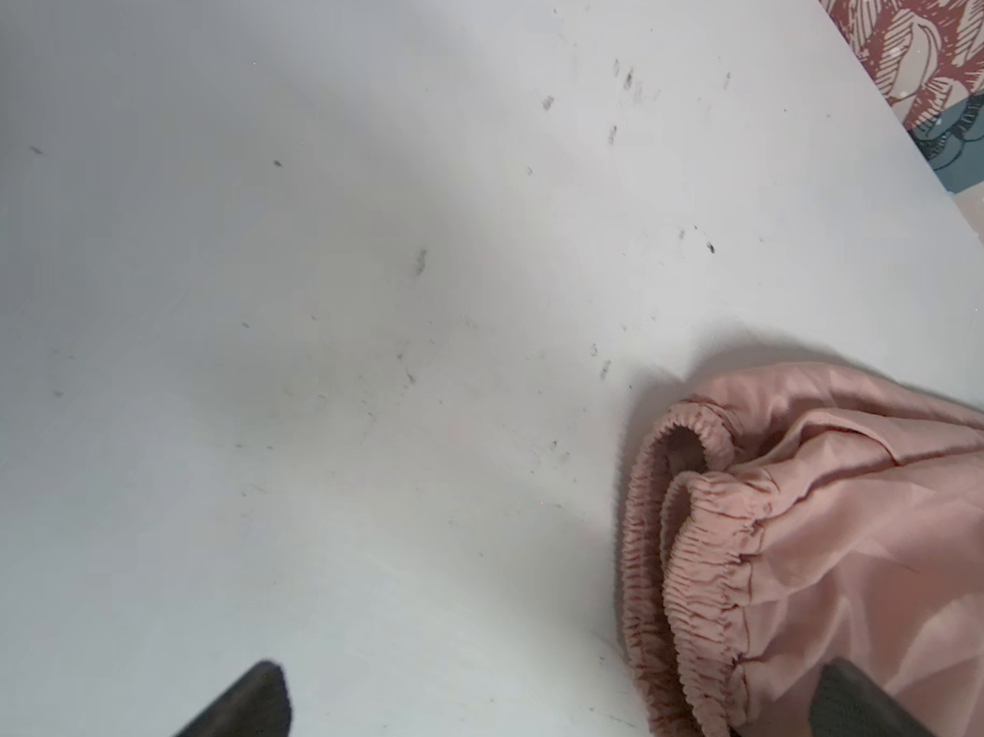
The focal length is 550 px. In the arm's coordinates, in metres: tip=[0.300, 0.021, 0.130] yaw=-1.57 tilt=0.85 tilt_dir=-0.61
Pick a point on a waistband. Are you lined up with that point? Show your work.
Waistband: pixel (690, 574)
Where the gripper would land if it went straight down: (356, 589)
Gap right in the image ≈ 0.125 m
Gap up in the image ≈ -0.001 m
Image right, in the arm's axes = (cos(yaw), sin(yaw)) = (cos(-1.57), sin(-1.57)) = (0.001, -1.000)
Image up, in the arm's axes = (-sin(yaw), cos(yaw)) = (1.000, 0.001)
Move = gap right × image right + gap up × image up = 0.125 × (0.001, -1.000) + (-0.001) × (1.000, 0.001) = (-0.001, -0.125) m
New position = tip + move = (0.300, 0.021) + (-0.001, -0.125) = (0.299, -0.104) m
Distance to move = √((-0.001)² + (-0.125)²) = 0.125 m
Lined up (within 0.02 m)? 0.125 ≥ 0.02, so no
